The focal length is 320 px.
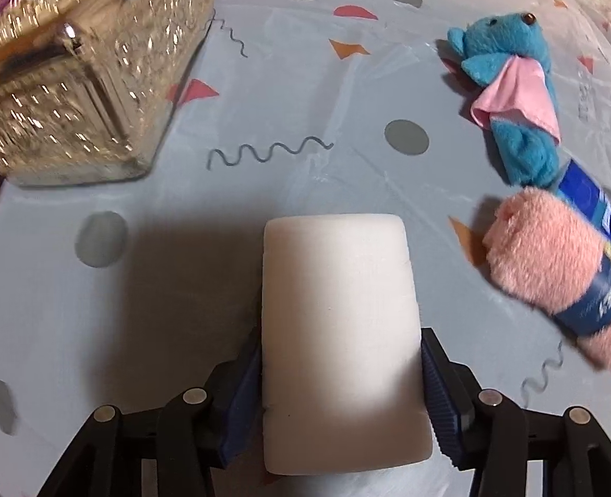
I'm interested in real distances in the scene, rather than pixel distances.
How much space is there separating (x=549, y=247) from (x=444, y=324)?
0.191 ft

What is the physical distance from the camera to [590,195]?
0.422 ft

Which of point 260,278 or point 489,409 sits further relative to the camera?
point 260,278

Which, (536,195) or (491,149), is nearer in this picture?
(536,195)

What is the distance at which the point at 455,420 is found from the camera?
0.208 feet

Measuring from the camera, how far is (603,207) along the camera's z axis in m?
0.125

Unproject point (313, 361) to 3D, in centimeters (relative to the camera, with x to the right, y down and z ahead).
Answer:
(0.2, 3.5, 9.4)

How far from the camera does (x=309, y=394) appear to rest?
0.091 meters

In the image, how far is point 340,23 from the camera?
207 mm

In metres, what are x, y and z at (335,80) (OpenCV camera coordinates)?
(0.016, -0.105, 0.181)

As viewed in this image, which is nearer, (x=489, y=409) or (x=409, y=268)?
(x=489, y=409)

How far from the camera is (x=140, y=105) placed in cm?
12.1

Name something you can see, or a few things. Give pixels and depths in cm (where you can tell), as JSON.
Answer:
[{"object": "patterned cloth", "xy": [296, 56], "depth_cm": 18.9}, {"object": "white foam block", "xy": [343, 328], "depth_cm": 9.8}, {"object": "glittering metal tissue box", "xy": [82, 67]}, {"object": "pink scarf", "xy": [510, 93], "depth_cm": 15.1}, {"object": "blue band", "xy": [596, 303]}]

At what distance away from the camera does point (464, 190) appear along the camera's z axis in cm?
15.5

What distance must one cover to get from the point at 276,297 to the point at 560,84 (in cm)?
31.3

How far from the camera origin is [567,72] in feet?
0.676

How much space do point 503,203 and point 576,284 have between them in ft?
0.178

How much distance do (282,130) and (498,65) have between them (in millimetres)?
147
